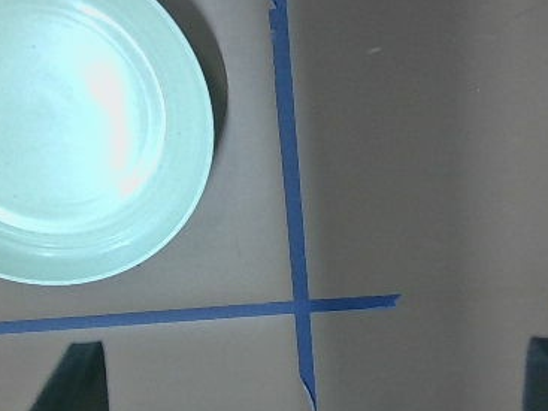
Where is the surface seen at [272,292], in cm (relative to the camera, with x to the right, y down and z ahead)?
(-0.1, 5.5, 44.5)

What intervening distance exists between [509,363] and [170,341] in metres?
0.23

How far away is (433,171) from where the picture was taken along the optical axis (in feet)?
1.33

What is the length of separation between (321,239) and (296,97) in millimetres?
92

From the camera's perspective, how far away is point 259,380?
1.562 feet

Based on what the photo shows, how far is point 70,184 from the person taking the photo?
40.5cm

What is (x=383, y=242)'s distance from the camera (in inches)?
16.85

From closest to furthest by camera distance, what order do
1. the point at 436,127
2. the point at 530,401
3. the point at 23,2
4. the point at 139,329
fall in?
the point at 530,401 < the point at 23,2 < the point at 436,127 < the point at 139,329

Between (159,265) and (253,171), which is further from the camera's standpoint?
(159,265)

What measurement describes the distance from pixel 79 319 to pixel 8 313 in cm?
4.7

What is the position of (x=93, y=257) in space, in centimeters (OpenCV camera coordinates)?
(-10.8, 3.1, 41.5)

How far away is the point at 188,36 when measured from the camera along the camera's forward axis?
0.37m

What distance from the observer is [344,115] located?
392 millimetres

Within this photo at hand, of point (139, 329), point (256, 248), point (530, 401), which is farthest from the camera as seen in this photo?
point (139, 329)

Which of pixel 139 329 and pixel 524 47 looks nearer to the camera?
pixel 524 47

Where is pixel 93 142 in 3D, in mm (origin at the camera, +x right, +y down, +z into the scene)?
(-102, -36, 394)

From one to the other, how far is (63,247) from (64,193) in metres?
0.03

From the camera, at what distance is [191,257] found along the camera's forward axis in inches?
17.08

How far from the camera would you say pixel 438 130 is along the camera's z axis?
1.298 feet

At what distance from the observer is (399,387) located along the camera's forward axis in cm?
47.7

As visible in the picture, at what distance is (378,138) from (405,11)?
7.2cm

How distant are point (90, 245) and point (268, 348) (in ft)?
0.45

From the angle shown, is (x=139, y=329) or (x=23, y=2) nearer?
(x=23, y=2)
